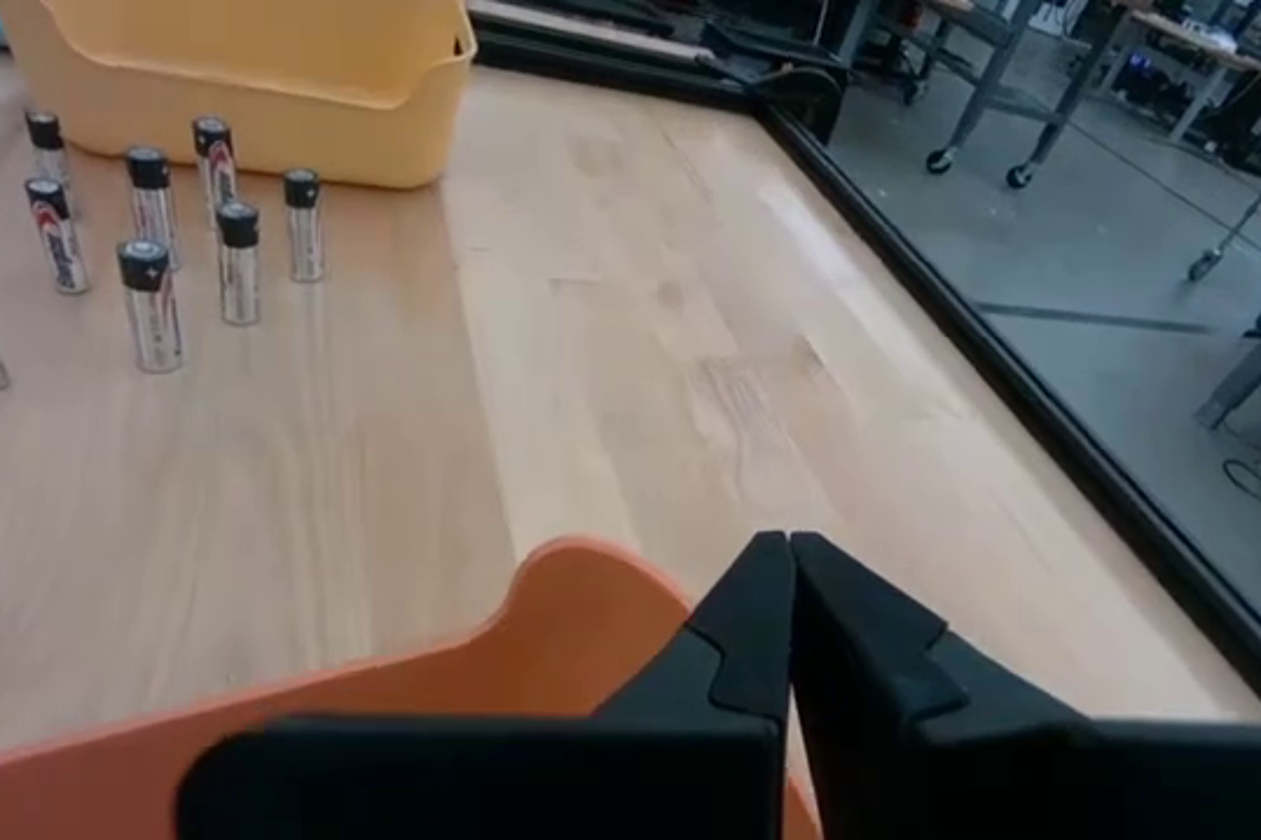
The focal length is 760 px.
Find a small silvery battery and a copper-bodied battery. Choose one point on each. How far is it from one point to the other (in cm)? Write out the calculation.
Small silvery battery: pixel (237, 214), depth ≈ 27.6 cm
Copper-bodied battery: pixel (45, 190), depth ≈ 26.1 cm
Gap in the image plane ≈ 5.8 cm
Depth gap = 27.6 − 26.1 = 1.5 cm
Distance = √(gap in the image plane² + depth gap²) = √(5.8² + 1.5²) = 6.0 cm
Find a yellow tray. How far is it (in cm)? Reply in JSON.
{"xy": [356, 118], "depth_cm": 37.7}
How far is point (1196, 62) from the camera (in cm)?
469.2
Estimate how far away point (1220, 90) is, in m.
4.626
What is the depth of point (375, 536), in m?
0.249
